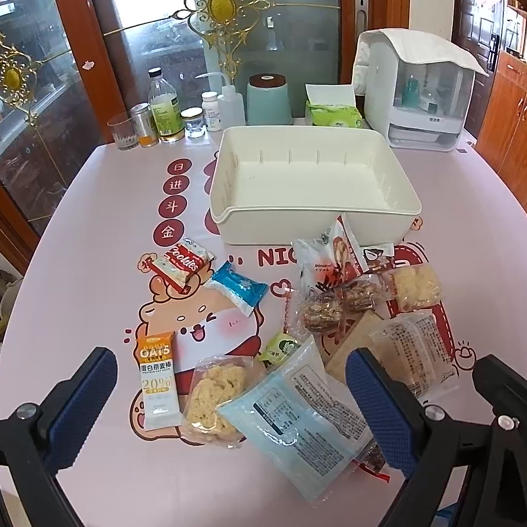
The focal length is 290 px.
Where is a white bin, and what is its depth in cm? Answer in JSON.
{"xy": [316, 222], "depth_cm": 38.2}
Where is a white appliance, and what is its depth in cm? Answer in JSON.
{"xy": [415, 92], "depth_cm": 45.8}
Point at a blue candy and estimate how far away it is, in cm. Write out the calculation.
Location: (238, 288)
Endpoints: (215, 271), (260, 302)
Span in pixels = √((260 - 215)² + (302 - 271)²) = 55 px
Physical span ≈ 7.4 cm
Depth = focal length × physical span / span in pixels = 290 × 7.4 / 55 = 39.0 cm
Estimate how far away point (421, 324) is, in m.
0.288
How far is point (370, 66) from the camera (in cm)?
50.5
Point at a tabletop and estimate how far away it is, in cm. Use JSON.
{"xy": [80, 253], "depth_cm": 48.9}
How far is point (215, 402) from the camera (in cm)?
28.9
